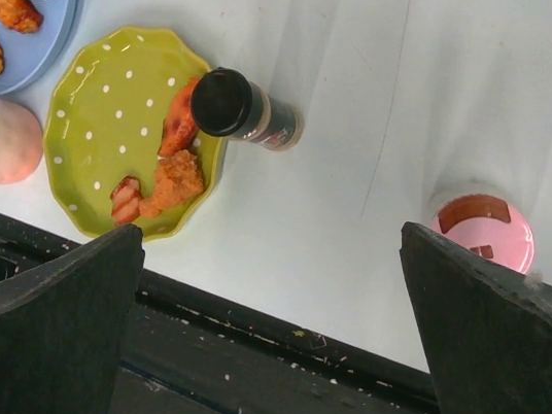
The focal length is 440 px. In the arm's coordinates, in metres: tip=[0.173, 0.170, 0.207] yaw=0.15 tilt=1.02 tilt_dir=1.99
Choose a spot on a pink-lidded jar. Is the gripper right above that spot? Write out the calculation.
Pink-lidded jar: pixel (479, 220)
Where the gripper would land: (377, 223)
Gap right in the picture ≈ 0.066 m
Gap up in the picture ≈ 0.003 m
Picture right, in the arm's axes = (cos(yaw), sin(yaw)) = (cos(0.15), sin(0.15)) = (0.989, 0.149)
Picture up, in the arm's axes = (-sin(yaw), cos(yaw)) = (-0.149, 0.989)
Move = gap right * picture right + gap up * picture up = 0.066 * (0.989, 0.149) + 0.003 * (-0.149, 0.989) = (0.065, 0.013) m
Target = tip + move = (0.173, 0.170) + (0.065, 0.013) = (0.238, 0.183) m
Length of the move = sqrt(0.065^2 + 0.013^2) = 0.066 m
Lined up (within 0.02 m)? 0.066 >= 0.02, so no
